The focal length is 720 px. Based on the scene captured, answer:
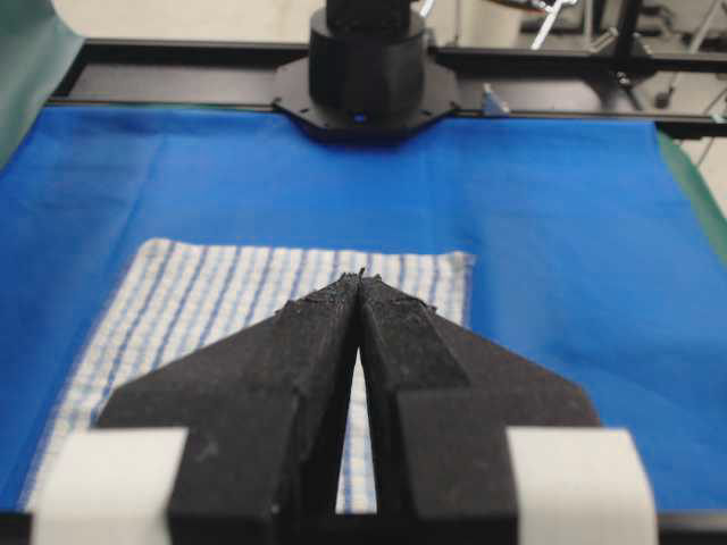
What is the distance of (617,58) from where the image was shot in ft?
2.177

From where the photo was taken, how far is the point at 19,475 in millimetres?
91

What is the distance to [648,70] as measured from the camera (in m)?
0.665

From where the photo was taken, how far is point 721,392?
92mm
